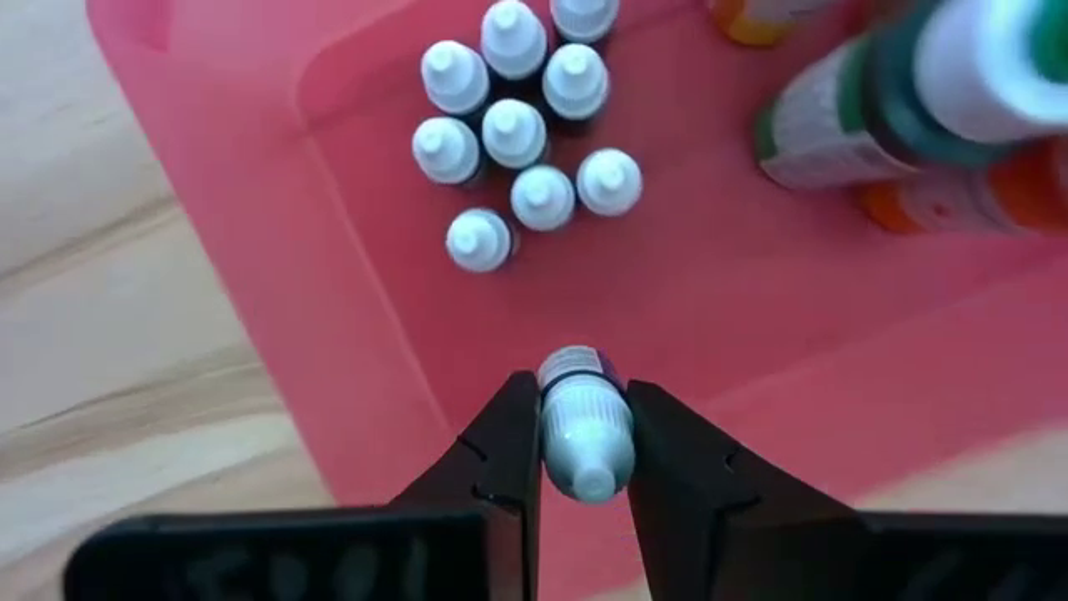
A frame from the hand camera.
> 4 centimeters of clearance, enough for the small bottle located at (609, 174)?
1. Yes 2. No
1.
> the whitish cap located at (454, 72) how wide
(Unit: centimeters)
1.9 centimeters
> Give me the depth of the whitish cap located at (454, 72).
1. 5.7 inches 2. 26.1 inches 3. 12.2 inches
1.
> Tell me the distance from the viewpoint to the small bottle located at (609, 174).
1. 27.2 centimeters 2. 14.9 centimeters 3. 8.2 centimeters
2.
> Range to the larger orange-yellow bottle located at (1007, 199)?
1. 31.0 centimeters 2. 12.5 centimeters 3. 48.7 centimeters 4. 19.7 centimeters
2.
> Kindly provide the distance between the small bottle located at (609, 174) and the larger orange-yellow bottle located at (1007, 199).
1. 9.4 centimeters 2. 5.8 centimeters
1.
